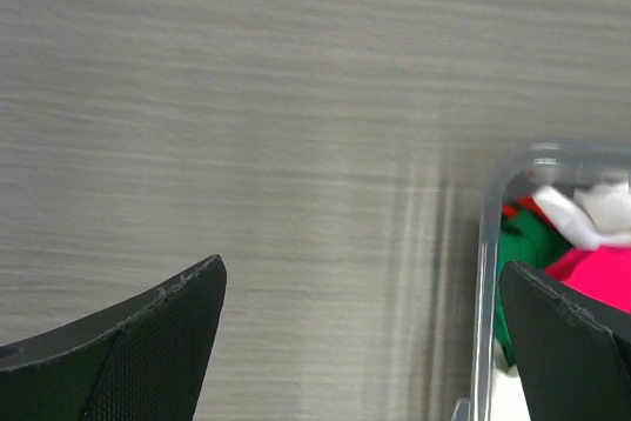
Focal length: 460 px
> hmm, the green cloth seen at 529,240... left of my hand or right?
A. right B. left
A.
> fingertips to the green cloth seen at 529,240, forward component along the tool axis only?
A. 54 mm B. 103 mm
B.
